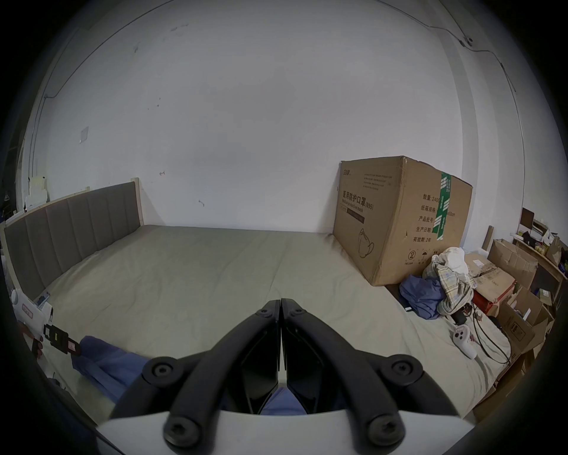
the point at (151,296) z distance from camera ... 0.418 m
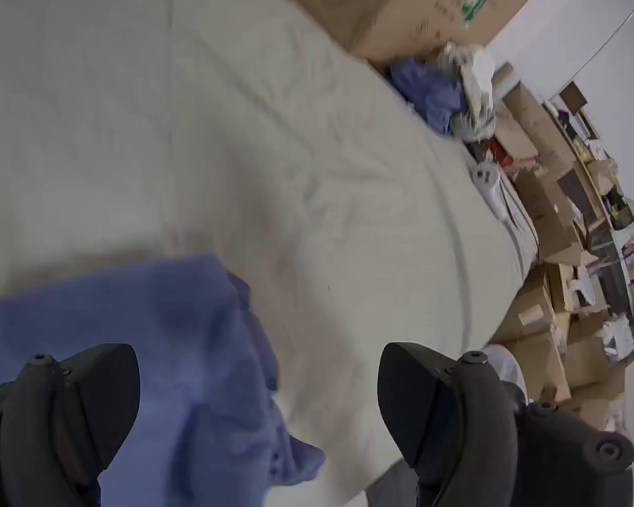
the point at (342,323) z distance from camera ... 0.278 m
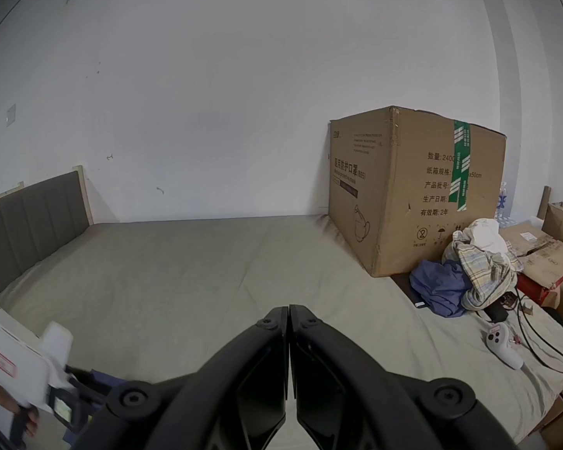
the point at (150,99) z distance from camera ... 0.917 m
